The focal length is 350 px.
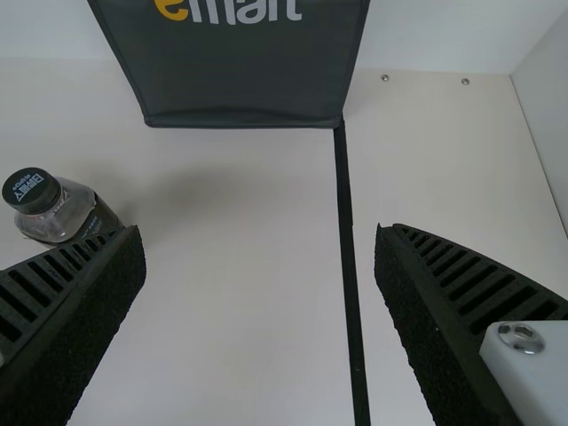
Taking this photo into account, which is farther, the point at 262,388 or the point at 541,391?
the point at 262,388

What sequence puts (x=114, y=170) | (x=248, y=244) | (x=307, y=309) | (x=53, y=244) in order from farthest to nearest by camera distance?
(x=114, y=170)
(x=248, y=244)
(x=307, y=309)
(x=53, y=244)

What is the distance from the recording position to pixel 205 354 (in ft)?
1.296

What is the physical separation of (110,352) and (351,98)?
0.494m

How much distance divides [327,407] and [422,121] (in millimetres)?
436

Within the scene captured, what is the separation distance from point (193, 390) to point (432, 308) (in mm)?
373

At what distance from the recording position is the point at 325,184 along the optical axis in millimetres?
496

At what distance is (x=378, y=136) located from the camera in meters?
0.537

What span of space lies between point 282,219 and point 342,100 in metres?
0.189

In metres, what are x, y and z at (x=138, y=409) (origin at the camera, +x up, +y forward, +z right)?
(-0.211, 0.369, -0.156)

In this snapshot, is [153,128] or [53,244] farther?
[153,128]

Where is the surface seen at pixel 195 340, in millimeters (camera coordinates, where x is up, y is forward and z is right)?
(-147, 401, -103)

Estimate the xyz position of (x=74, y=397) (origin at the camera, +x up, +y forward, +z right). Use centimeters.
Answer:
(-4.0, 7.5, -4.6)

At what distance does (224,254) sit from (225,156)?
0.149 meters

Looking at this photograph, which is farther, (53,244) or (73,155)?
(73,155)

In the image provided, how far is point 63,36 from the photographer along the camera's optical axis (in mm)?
541

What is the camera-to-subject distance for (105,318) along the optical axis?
9.0cm

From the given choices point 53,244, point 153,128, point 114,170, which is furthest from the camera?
point 153,128

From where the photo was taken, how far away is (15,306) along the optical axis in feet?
0.251

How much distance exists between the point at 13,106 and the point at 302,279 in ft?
1.687

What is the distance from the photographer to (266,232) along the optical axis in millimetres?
462

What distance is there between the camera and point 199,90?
1.509ft

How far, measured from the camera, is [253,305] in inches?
16.56
